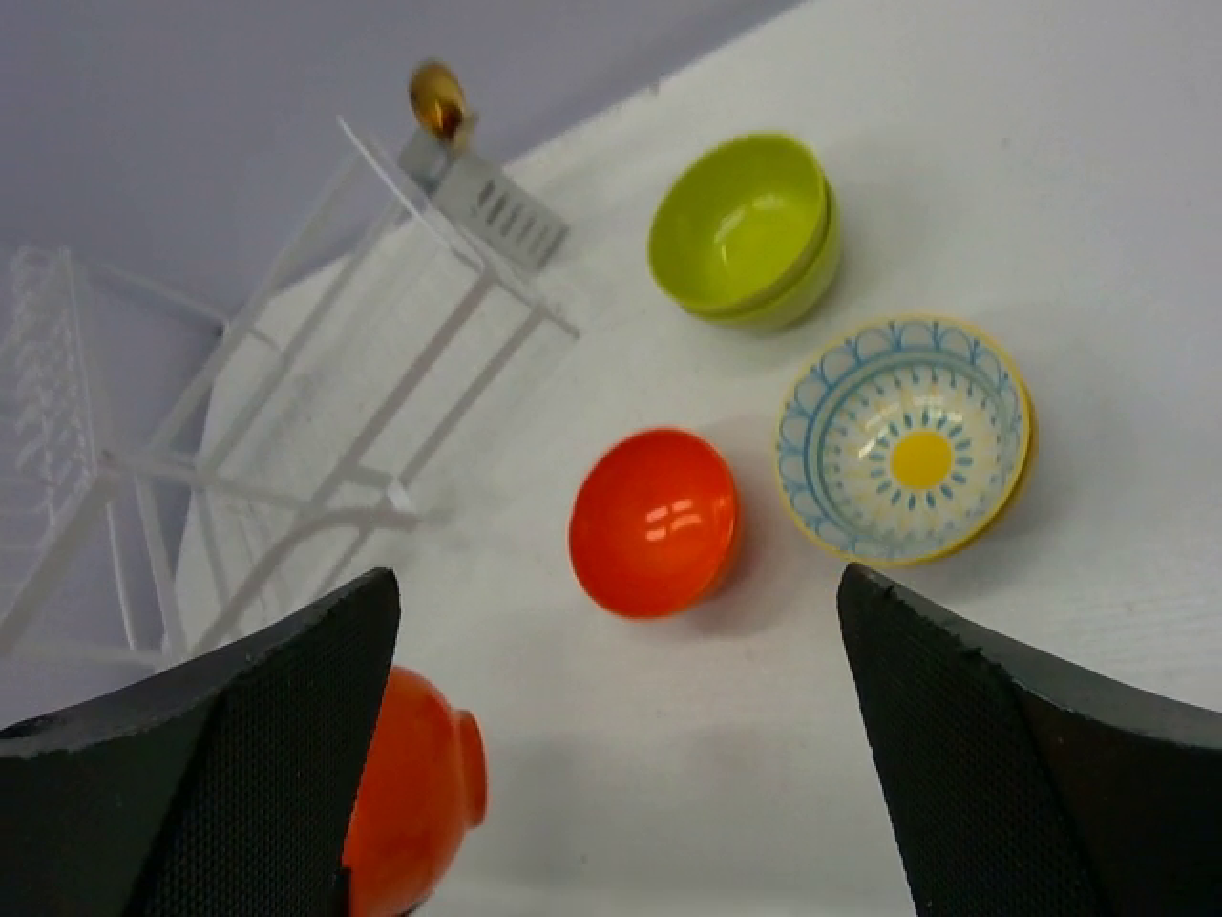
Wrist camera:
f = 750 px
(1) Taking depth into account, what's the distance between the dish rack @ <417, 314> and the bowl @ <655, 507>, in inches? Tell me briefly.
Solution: Estimated: 14.9 in.
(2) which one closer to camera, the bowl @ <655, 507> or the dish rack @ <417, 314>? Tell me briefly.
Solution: Pretty sure it's the bowl.
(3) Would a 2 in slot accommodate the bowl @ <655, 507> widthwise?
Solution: no
